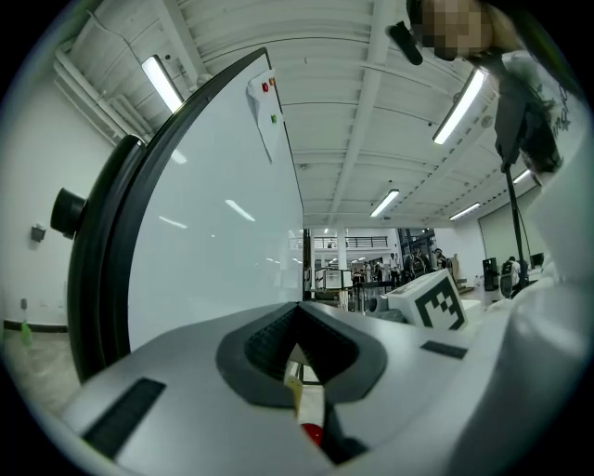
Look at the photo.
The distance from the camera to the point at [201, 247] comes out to 5.2 inches.
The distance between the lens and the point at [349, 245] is 140.6 inches.
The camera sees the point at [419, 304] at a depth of 4.0 inches.
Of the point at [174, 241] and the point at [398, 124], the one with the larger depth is the point at [398, 124].
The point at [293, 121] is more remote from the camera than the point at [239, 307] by 44.7 inches.
